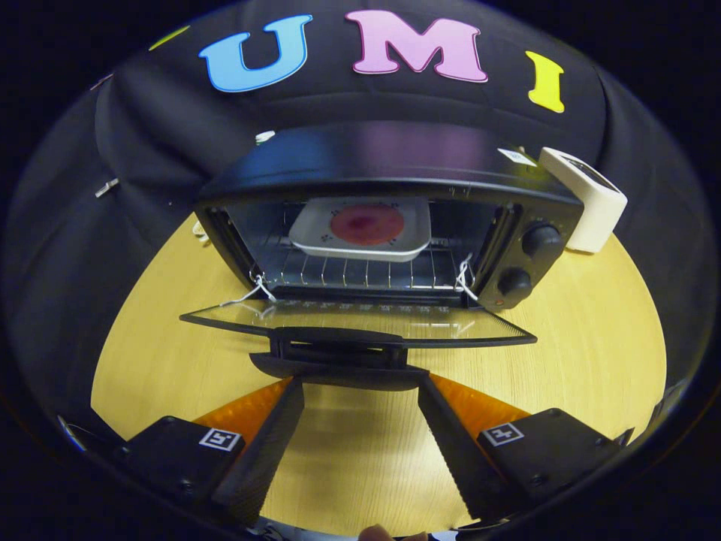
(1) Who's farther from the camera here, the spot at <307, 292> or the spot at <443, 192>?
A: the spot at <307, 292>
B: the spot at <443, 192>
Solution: A
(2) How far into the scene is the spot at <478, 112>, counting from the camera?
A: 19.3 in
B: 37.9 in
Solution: A
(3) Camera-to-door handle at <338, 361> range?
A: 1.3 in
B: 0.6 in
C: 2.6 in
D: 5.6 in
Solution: D
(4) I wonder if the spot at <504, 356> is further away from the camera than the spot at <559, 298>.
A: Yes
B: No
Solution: B
